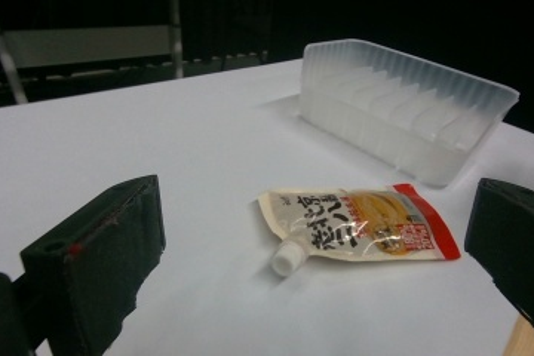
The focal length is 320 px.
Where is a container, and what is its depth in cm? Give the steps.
Position in the image: (413, 109)
Edges: (301, 81), (484, 140)
Size in pixels = sqrt((484 - 301)**2 + (140 - 81)**2) = 192 px
Physical size ~ 22.4 cm
Distance from the camera = focal length * physical size / size in pixels = 320 * 22.4 / 192 = 37.3 cm
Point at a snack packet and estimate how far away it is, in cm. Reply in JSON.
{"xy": [349, 226], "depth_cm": 26.0}
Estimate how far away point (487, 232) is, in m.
0.084
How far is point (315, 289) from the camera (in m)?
0.227
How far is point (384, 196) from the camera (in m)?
0.295
